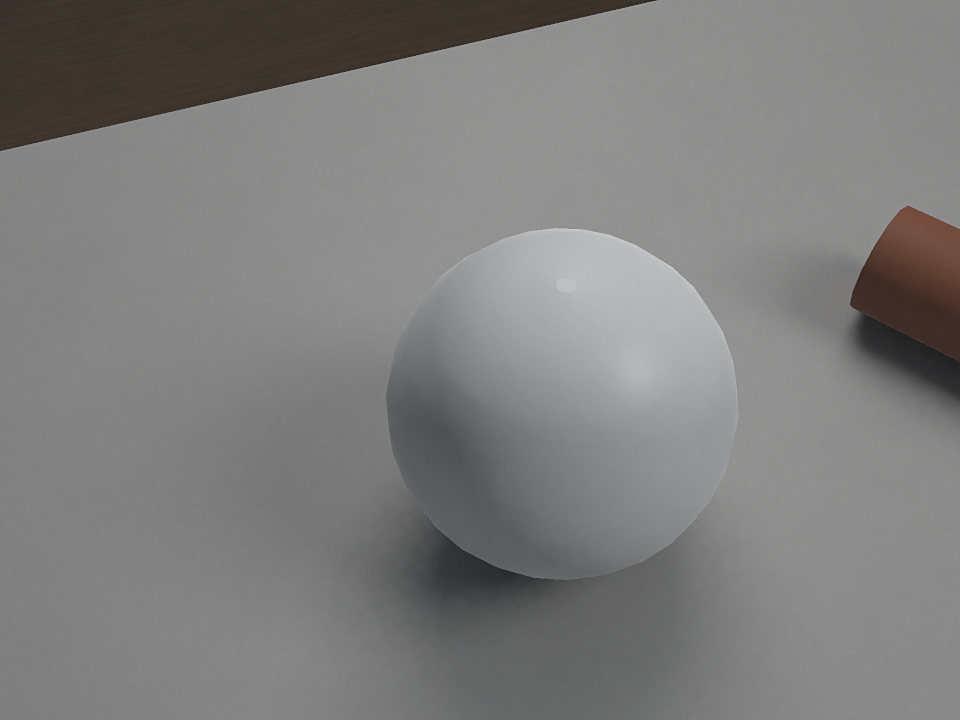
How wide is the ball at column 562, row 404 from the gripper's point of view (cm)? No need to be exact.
About 6 cm.
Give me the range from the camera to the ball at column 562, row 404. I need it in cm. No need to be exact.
Around 17 cm.
